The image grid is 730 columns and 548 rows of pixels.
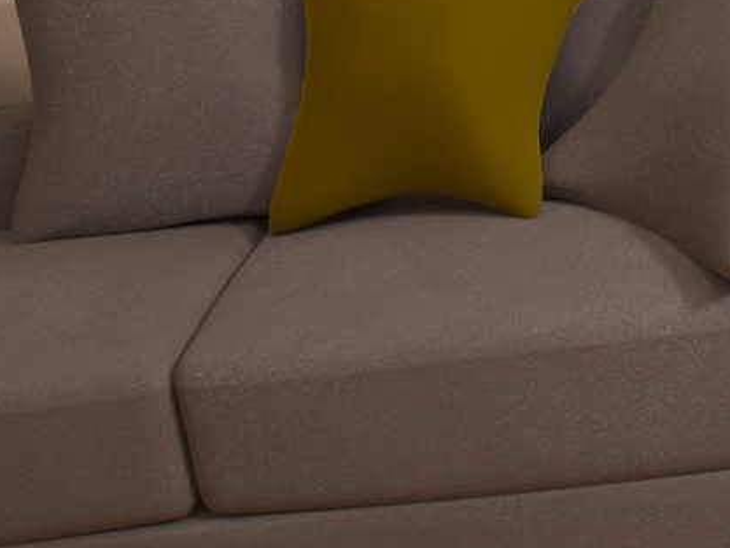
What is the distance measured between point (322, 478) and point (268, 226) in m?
0.83

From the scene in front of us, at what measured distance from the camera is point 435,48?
8.16 ft

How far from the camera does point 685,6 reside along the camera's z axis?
7.72 ft

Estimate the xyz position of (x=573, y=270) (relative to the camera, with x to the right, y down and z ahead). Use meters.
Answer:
(0.30, -0.01, 2.23)

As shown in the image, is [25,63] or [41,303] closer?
[41,303]

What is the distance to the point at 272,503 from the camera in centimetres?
224

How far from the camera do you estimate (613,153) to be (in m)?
2.38

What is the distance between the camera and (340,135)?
2624 millimetres

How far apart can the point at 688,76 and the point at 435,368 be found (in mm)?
574

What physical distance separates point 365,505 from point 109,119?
3.28 ft

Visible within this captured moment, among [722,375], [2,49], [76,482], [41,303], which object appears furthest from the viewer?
[2,49]

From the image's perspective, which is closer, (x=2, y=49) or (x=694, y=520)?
(x=694, y=520)

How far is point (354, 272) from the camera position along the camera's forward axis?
7.87 feet

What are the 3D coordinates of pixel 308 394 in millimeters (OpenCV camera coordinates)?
(-78, 166, 2176)

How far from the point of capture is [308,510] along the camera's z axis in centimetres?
226

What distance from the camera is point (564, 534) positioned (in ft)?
7.22

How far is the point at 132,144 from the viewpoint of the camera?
9.38 feet

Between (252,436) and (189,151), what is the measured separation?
79cm

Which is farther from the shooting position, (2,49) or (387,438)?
(2,49)

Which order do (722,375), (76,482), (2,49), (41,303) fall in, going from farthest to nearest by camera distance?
(2,49)
(41,303)
(76,482)
(722,375)

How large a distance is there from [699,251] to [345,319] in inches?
19.9

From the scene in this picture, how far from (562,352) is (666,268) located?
0.21m

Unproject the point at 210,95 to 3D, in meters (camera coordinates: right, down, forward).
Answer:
(-0.28, -0.33, 2.81)
